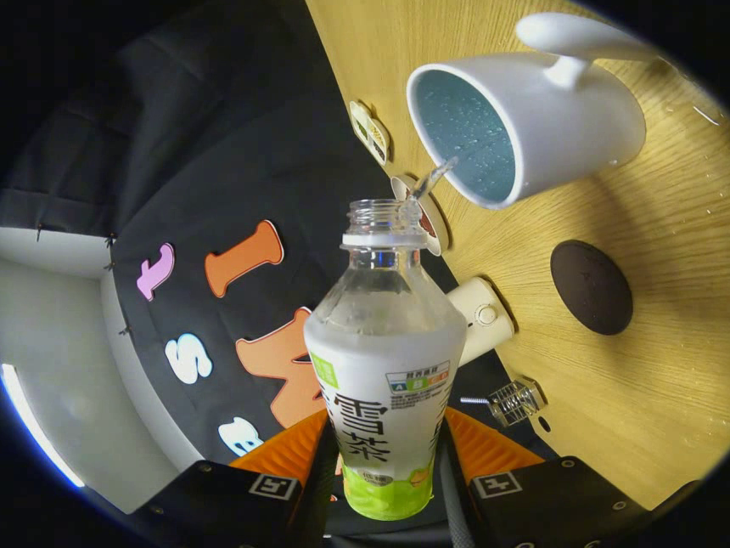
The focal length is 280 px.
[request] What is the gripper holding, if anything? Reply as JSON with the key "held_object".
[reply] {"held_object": "plastic bottle"}
[request] What distance is the dark round coaster at pixel [592, 286] from the camera at (centimeters)?
[reply] 18 cm.
[request] What is the Euclidean distance between the spot at pixel [513, 402] and the dark round coaster at pixel [592, 286] (centimeters)?
[reply] 37 cm.
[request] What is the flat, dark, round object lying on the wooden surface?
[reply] A coaster
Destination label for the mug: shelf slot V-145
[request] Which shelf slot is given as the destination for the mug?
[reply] V-145
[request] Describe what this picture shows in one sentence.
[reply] A gripper with orange fingers tilts a plastic bottle to pour clear liquid into a white mug over a wooden table, with colourful letters on a black cloth nearby.
[request] How far does the camera sit from the spot at pixel [254, 305] (centimeters)?
[reply] 78 cm.
